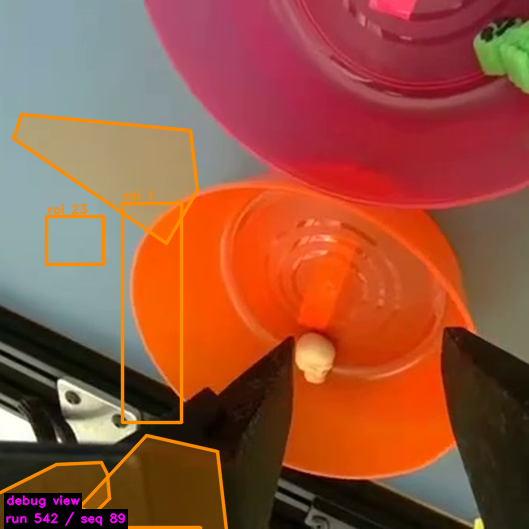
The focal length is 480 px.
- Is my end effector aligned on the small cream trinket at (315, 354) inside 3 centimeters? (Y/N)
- N.
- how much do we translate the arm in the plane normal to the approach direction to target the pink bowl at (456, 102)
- The move is 3.0 centimeters to the right and 5.4 centimeters up.
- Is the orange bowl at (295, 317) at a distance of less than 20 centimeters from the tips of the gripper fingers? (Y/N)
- Y.
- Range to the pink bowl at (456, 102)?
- Looks like 13.5 centimeters.
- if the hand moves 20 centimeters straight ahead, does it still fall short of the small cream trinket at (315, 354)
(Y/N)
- N.
